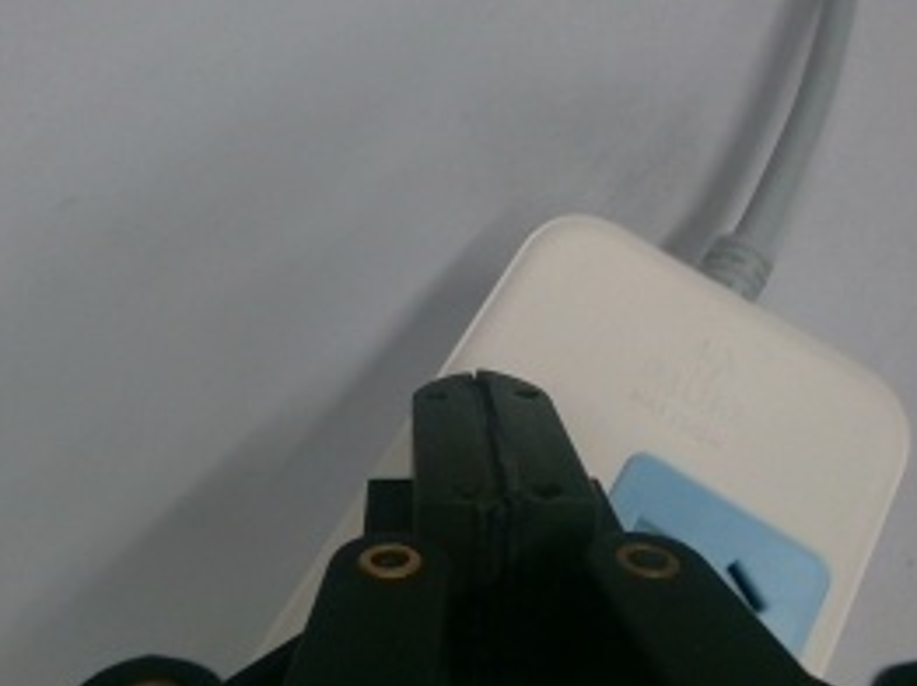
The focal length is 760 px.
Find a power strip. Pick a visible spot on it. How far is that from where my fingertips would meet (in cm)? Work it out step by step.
Where the fingertips would meet: at (471, 439), depth ~ 11.4 cm
Power strip: at (743, 435), depth ~ 11.8 cm
Forward = object depth - fingertip depth = 11.8 - 11.4 = 0.4 cm
Right of the fingertips ~ 4.3 cm
Down from the fingertips ~ 0.0 cm
Straight-line distance = sqrt(forward**2 + right**2 + down**2) = sqrt(0.4**2 + 4.3**2 + 0.0**2) = 4.3 cm
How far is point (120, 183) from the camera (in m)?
0.16
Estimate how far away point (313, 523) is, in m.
0.14
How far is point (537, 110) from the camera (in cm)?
16.9
